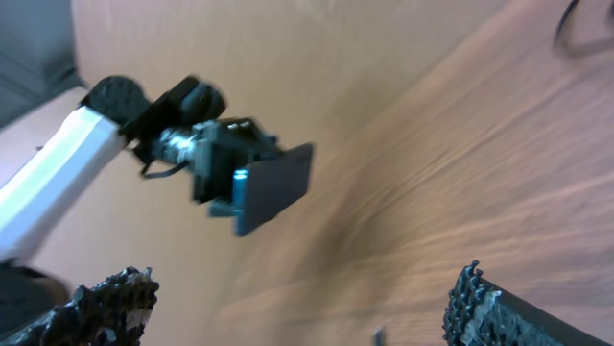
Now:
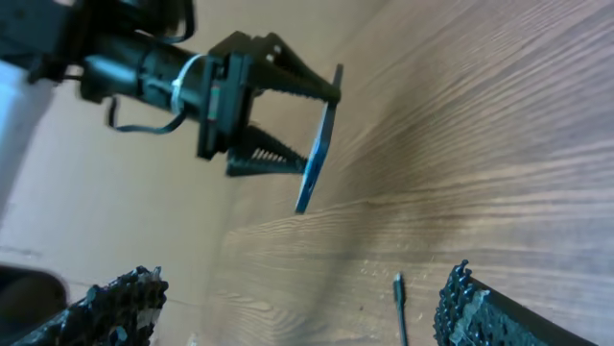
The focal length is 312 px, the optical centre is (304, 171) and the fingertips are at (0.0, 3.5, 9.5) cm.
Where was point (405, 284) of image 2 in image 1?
[384, 338]
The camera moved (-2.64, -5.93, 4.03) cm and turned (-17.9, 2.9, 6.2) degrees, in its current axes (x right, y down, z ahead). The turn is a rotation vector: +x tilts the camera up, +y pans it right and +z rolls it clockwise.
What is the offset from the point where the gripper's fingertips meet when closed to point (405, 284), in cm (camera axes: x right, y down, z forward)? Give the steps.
Match in image 1: (384, 338)
Lens distortion: small
Corrected for the turn = (384, 338) rotated by (17.9, -2.9, -6.2) degrees = (371, 219)
Shift in y = 219 - 284 = -65 px
Pixels from centre = 219 - 171 = 48 px
Depth = (focal length × move down - pixels from centre × move ahead) / shift = (312 × (-5.93) - 48 × 4.03) / (-65) = (-1850.16 - 193.44) / (-65) = -2043.6 / (-65) = 31.4 cm
Right of the camera = (x - centre x) × depth / focal length = (405 - 304) × 31.4 / 312 = 10.2 cm
Down from the camera = (y - centre y) × depth / focal length = (284 - 171) × 31.4 / 312 = 11.4 cm
Offset = (right, down, depth) - fingertips = (10.2, 11.4, 31.4) - (0.0, 3.5, 9.5) = (10.2, 7.9, 21.9) cm
Would closing now pinch that exact spot? no
